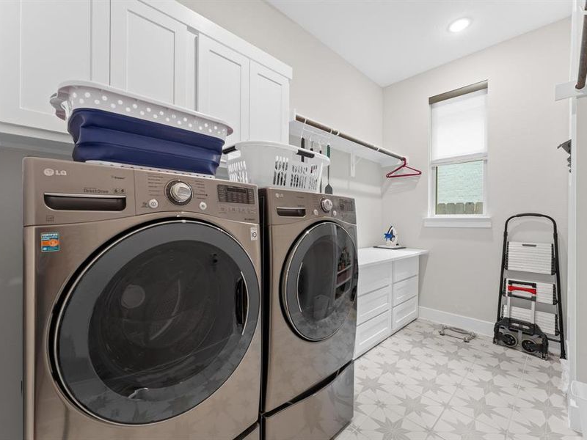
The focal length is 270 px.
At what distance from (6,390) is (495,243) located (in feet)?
11.7

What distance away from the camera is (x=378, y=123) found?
3461mm

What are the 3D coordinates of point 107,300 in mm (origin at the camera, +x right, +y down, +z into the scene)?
(-463, 200, 674)

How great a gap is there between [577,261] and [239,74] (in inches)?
72.4

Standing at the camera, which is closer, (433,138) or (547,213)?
(547,213)

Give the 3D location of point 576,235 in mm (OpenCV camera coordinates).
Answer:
(1178, 66, 1169)

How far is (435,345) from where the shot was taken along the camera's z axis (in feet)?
8.03

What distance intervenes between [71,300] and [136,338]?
0.20 meters

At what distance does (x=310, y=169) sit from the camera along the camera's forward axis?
4.78 feet

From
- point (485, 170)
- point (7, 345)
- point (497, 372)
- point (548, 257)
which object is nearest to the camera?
point (7, 345)

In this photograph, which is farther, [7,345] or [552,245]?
[552,245]

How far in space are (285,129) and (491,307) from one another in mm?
2608

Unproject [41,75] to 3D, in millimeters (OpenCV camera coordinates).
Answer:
(-890, -509, 951)

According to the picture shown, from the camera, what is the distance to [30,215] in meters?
0.59

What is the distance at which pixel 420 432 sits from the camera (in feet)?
4.82

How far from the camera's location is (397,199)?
336 cm

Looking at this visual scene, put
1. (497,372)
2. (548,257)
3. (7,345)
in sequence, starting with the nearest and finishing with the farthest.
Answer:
(7,345), (497,372), (548,257)

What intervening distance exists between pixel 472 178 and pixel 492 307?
1315mm

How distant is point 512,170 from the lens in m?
2.65

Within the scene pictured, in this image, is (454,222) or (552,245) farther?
(454,222)

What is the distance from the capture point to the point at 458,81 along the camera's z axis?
296 cm

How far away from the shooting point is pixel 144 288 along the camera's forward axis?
0.74m

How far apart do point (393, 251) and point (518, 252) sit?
1050 mm
